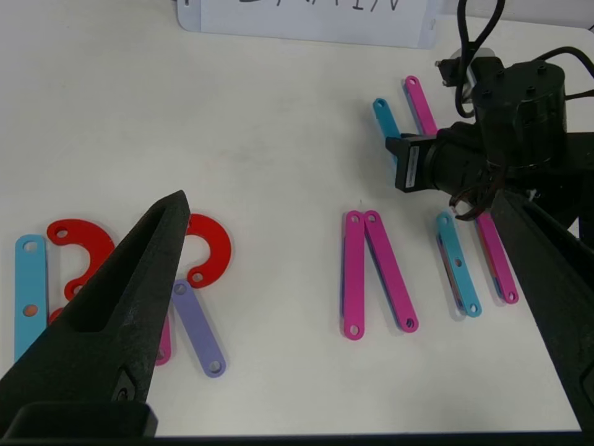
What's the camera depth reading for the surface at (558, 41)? Along the camera's viewing axis, the surface at (558, 41) is 672 mm out.
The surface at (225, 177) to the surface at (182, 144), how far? Going straight from the surface at (225, 177) to the surface at (182, 144) covers 54 mm.
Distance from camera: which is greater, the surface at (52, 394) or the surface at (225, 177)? Comparing the surface at (52, 394) with the surface at (225, 177), the object at greater depth is the surface at (225, 177).
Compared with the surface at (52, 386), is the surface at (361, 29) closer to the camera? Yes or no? No.
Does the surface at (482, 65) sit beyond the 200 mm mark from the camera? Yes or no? Yes.
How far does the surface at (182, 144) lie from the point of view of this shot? The distance between the camera and the surface at (182, 144) comes out to 399 mm.
